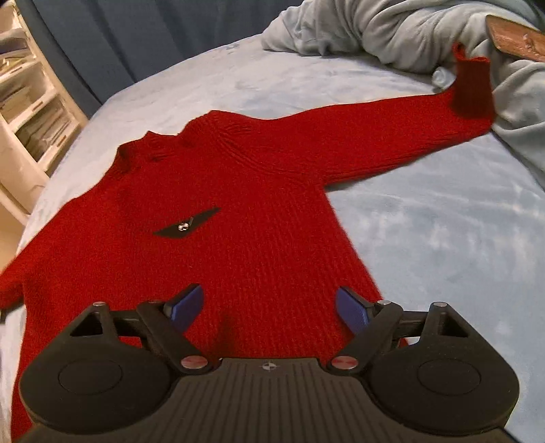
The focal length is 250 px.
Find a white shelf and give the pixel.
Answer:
(31,112)

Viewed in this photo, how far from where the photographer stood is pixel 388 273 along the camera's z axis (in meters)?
0.191

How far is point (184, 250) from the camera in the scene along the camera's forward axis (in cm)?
23.4

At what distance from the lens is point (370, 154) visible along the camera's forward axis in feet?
0.861

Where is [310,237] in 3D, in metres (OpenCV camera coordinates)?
(0.034, 0.006, 0.214)

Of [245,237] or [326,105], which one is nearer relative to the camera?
[245,237]

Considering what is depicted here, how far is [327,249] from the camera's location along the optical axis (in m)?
0.203

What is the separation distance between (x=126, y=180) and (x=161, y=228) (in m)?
0.140

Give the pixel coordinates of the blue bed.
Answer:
(443, 232)

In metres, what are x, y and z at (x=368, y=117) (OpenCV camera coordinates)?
(0.130, -0.150, 0.301)

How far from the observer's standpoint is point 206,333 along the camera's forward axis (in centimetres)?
18.2

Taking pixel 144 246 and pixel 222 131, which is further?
pixel 222 131

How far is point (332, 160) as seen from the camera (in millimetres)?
266

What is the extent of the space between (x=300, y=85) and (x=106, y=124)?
702 mm

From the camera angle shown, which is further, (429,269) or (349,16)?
(349,16)

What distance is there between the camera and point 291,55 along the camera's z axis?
0.618 meters

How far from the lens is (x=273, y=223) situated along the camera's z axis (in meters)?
0.230

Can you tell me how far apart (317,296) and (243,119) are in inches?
9.54

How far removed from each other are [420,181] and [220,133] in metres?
0.240
